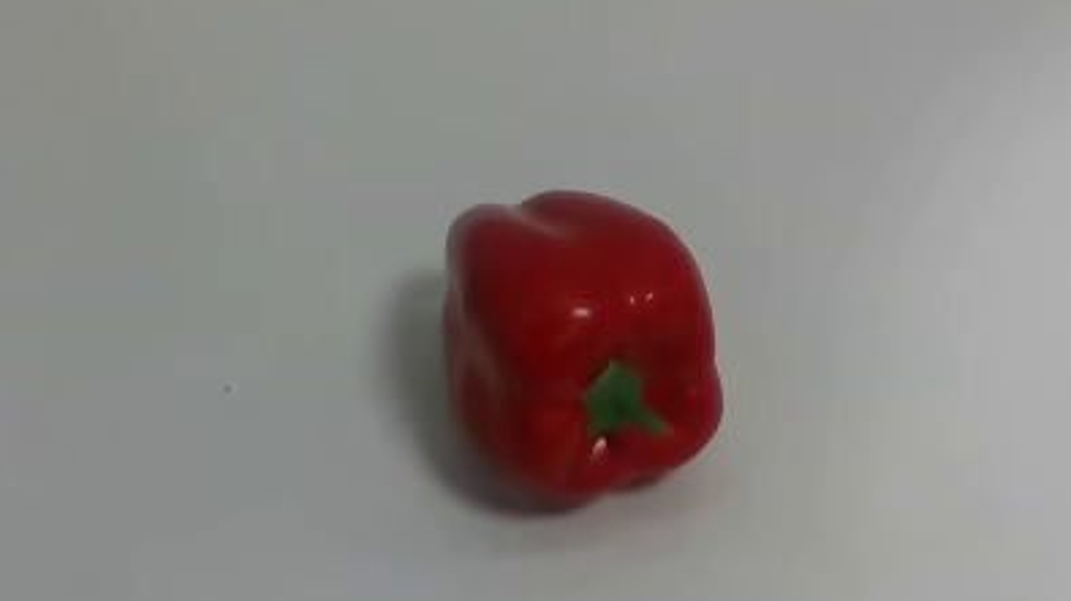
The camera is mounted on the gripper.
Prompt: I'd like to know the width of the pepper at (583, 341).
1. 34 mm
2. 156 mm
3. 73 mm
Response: 3

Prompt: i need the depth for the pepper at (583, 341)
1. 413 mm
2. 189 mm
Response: 1

